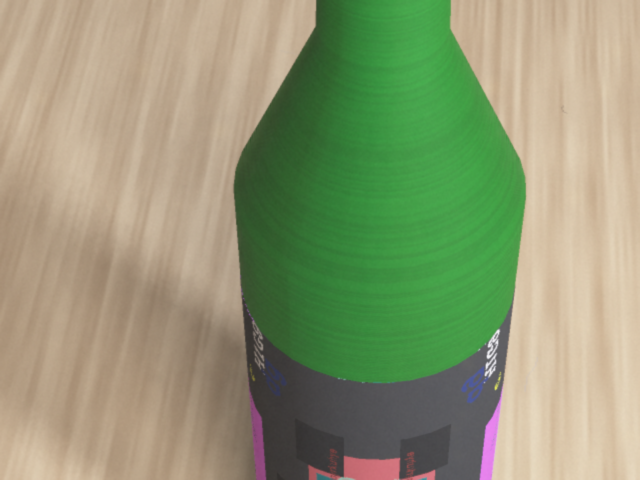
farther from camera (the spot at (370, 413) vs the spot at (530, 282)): the spot at (530, 282)
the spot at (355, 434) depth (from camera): 43.8 centimeters
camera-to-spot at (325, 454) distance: 45.0 centimeters
